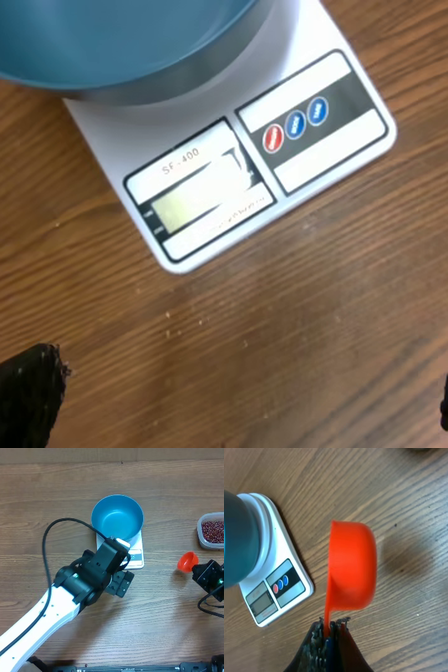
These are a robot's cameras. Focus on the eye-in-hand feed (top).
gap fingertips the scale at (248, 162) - 14cm
